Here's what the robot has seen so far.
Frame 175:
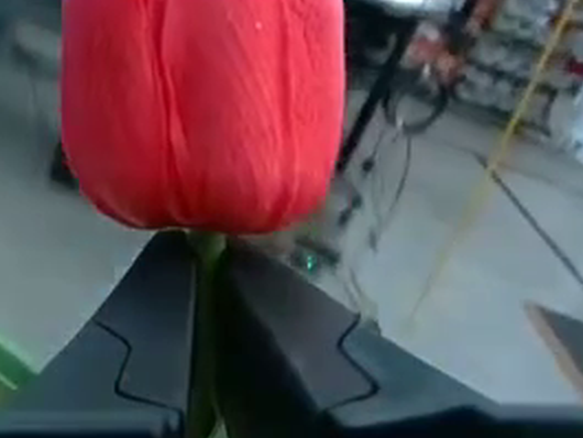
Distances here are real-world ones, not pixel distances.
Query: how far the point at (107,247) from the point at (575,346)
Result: 2.0 m
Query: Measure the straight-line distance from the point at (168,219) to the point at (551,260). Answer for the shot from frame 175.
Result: 4.2 m
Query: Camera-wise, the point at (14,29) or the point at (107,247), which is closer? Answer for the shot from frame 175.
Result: The point at (107,247)
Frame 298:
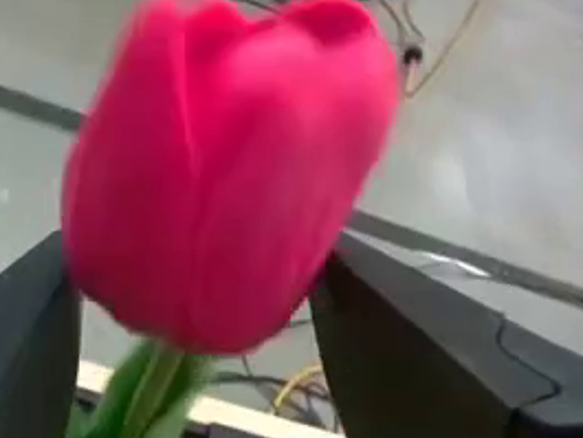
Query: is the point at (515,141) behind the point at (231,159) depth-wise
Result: Yes
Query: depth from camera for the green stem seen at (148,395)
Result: 0.1 m
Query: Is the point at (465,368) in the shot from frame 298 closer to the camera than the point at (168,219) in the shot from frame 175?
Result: Yes
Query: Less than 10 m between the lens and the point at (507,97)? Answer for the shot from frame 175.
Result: Yes
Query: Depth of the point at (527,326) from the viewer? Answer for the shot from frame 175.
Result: 3.2 m
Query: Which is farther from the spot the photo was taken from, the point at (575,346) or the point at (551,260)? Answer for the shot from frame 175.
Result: The point at (551,260)
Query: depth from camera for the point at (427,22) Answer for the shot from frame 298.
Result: 2.7 m
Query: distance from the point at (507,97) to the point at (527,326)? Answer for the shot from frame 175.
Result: 3.4 m
